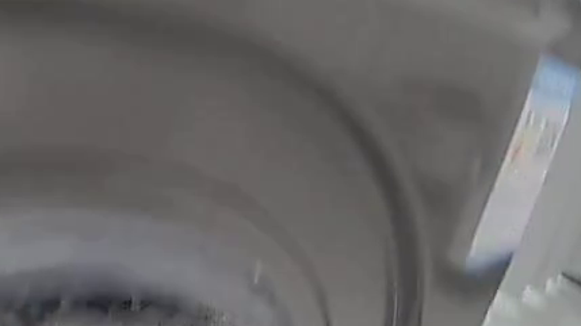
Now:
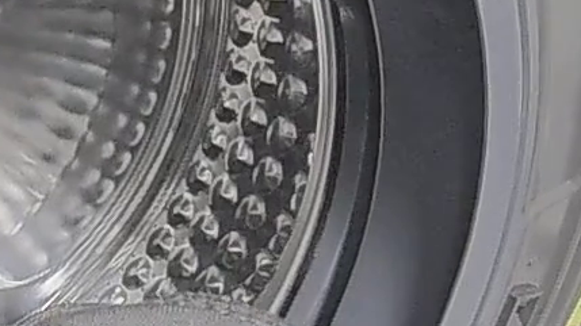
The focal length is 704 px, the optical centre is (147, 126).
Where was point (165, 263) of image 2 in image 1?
out of view
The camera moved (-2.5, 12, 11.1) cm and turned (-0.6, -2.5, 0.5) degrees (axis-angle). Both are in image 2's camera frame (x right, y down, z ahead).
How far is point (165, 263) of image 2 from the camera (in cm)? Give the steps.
In image 1: out of view, so can't triangulate
Depth by eye: about 47.2 cm
